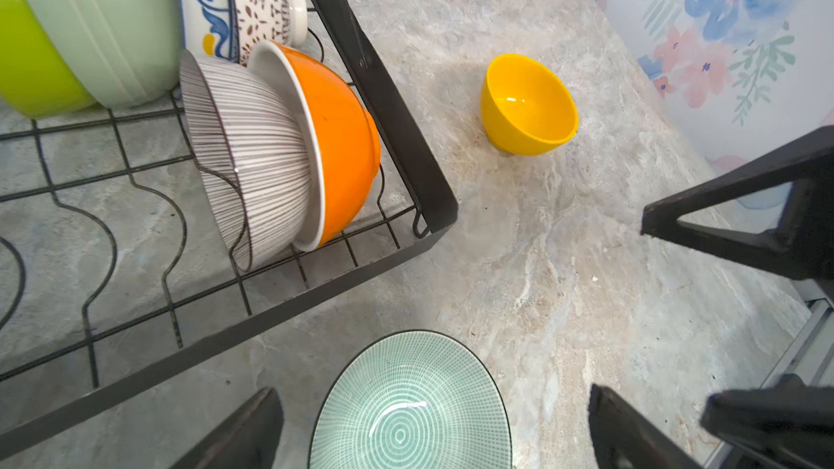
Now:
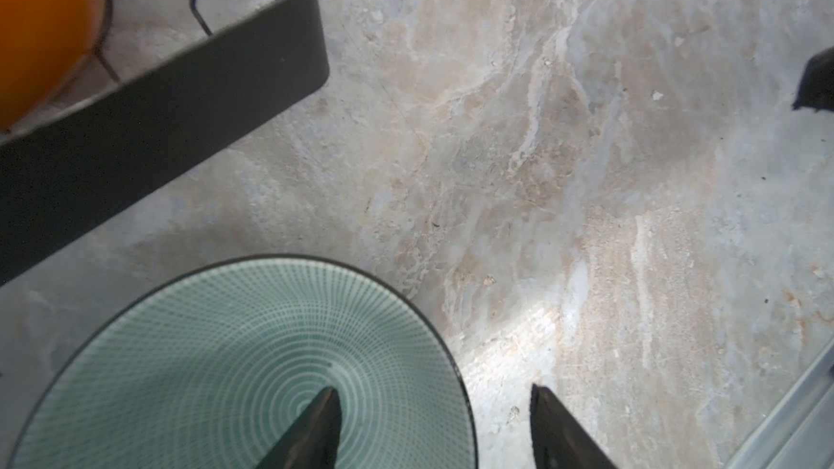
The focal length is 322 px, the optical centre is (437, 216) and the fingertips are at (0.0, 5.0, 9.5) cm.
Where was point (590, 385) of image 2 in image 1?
[560, 459]
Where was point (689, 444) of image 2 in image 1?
out of view
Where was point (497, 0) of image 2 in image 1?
[510, 213]
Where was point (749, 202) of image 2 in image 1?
[650, 352]
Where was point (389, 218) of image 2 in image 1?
[448, 325]
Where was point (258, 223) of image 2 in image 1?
[379, 315]
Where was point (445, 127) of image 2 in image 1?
[481, 277]
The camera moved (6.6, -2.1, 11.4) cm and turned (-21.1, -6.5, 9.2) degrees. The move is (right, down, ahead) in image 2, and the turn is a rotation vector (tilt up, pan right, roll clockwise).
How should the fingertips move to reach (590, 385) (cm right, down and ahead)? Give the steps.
Match in image 1: (560, 459)
Lens distortion: small, but non-square pixels can throw off triangulation
Depth by eye ≈ 16.2 cm
Right of the camera ≈ 7.7 cm
Down from the camera ≈ 7.9 cm
Offset = (right, down, depth) - fingertips = (7.7, 7.9, 16.2) - (0.0, 5.0, 9.5) = (7.7, 2.9, 6.7) cm
Between the fingers? no
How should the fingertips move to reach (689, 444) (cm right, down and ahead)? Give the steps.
Match in image 1: out of view, so can't triangulate
Depth by eye ≈ 16.9 cm
Right of the camera ≈ 13.3 cm
Down from the camera ≈ 11.2 cm
Offset = (right, down, depth) - fingertips = (13.3, 11.2, 16.9) - (0.0, 5.0, 9.5) = (13.3, 6.2, 7.4) cm
Between the fingers? no
